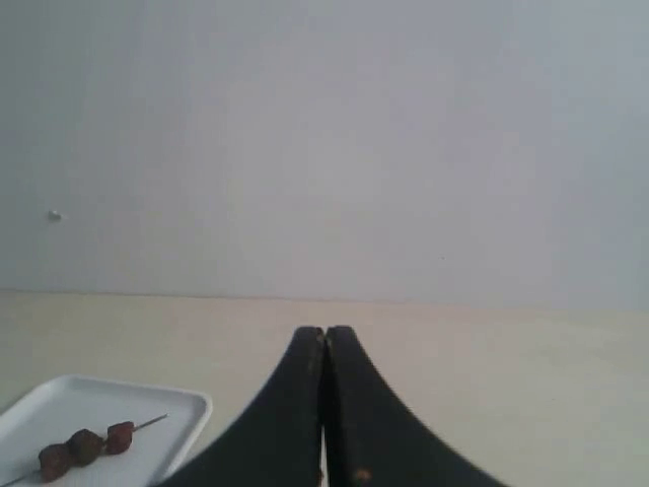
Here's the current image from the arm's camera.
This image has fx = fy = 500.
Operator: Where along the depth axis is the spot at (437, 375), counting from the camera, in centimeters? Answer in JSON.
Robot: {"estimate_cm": 53.5}
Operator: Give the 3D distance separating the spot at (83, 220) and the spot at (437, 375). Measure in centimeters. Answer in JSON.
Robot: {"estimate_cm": 51.6}
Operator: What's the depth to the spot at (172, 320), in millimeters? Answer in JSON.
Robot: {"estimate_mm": 661}
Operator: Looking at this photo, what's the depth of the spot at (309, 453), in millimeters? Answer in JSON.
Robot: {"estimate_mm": 68}
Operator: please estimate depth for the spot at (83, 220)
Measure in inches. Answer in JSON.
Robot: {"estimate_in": 27.8}
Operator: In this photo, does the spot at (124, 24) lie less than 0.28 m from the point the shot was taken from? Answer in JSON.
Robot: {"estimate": false}
